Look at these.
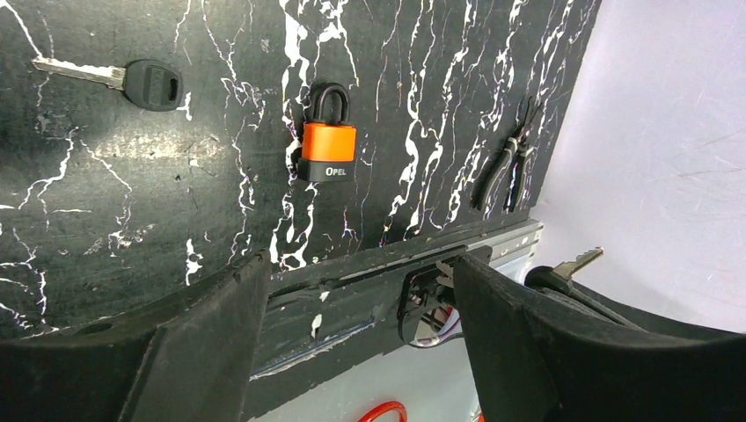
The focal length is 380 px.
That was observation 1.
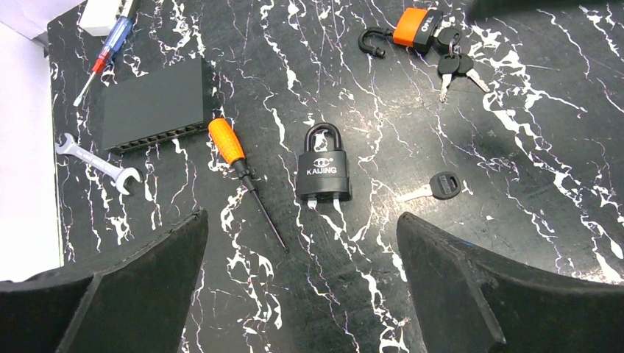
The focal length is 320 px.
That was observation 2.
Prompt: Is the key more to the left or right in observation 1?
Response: Left.

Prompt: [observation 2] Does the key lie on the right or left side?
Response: Right.

